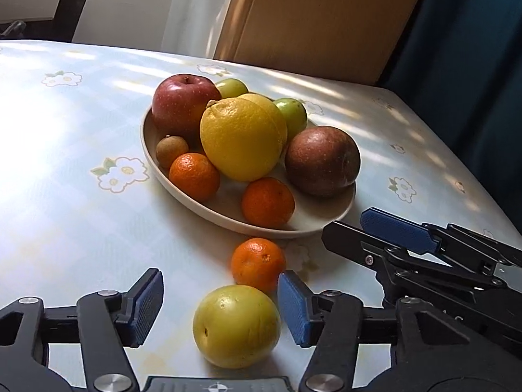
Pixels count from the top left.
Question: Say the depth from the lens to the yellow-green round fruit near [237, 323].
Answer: That's 169 millimeters.

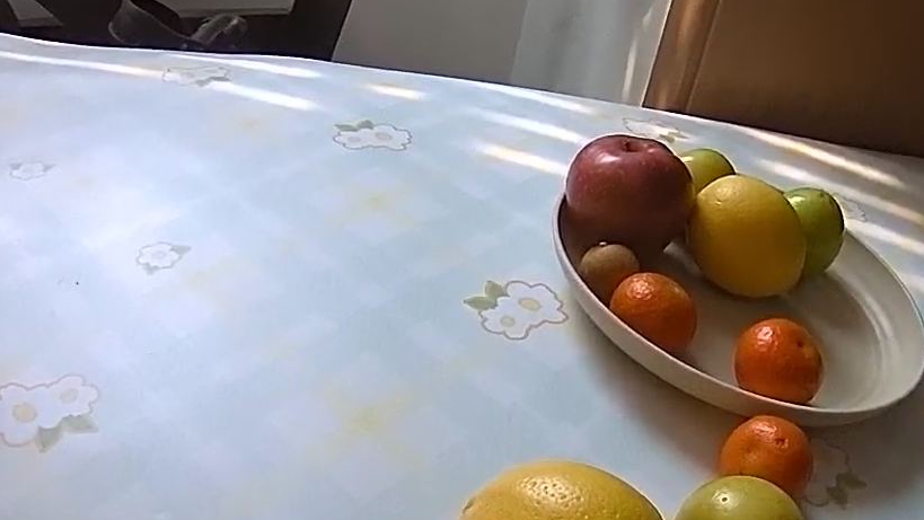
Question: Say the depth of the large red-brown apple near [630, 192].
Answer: That's 360 millimeters.

